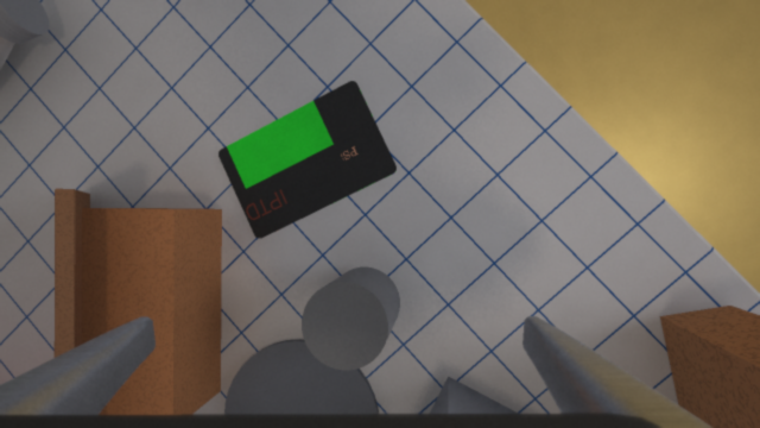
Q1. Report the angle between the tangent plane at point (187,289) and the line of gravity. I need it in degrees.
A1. 0

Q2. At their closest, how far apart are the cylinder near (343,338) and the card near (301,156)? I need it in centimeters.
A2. 4

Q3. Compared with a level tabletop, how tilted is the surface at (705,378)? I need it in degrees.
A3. 90

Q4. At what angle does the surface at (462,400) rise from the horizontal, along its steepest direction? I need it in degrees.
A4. 90

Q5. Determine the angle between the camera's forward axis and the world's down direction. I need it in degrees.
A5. 8

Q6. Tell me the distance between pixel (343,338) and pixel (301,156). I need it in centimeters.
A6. 10

